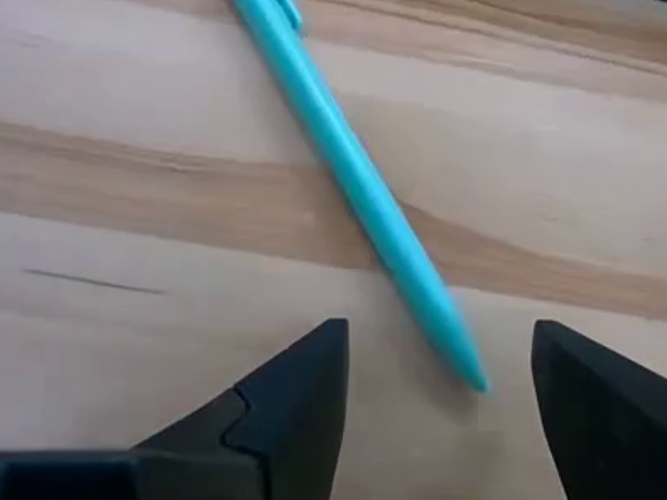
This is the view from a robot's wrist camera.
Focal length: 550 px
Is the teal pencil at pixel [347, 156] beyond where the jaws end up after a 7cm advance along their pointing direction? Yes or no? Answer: No.
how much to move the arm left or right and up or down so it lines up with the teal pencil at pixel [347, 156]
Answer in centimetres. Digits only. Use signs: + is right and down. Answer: [-2.2, -3.3]
